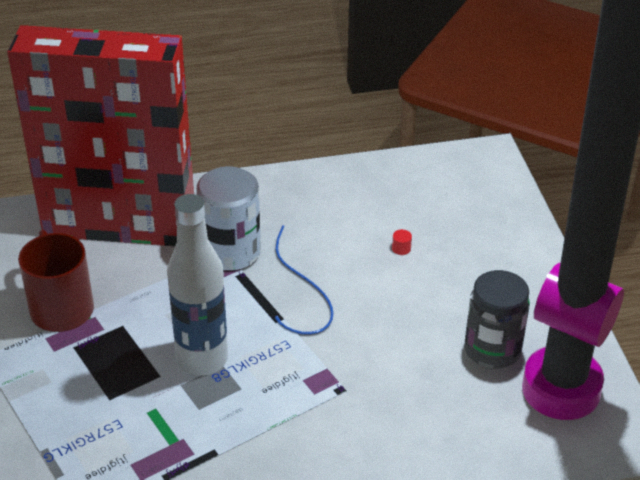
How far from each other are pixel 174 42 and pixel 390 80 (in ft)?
5.559

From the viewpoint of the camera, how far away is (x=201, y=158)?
9.514 feet

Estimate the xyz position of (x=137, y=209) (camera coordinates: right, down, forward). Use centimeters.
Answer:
(-22.3, -3.7, 155.0)

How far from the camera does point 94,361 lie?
56.85 inches

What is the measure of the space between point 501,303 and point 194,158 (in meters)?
1.618

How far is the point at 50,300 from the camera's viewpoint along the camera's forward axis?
4.729 feet

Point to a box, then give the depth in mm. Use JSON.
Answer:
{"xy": [104, 131], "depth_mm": 1472}

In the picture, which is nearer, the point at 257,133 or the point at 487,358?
the point at 487,358

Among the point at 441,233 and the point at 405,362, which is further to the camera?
the point at 441,233

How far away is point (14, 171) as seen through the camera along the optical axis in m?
2.861

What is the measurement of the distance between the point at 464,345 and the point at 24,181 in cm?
162.7

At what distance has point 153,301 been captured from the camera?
59.63 inches

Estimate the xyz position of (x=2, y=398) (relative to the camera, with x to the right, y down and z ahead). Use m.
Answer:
(-0.351, 0.175, 1.405)

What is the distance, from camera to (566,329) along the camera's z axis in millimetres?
1309

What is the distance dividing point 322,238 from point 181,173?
20.8 cm

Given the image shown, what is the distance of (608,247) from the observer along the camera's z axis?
1.230 metres

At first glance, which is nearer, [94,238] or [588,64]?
[94,238]

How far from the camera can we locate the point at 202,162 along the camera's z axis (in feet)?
9.479

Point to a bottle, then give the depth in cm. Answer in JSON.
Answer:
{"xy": [196, 293], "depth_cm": 134.1}
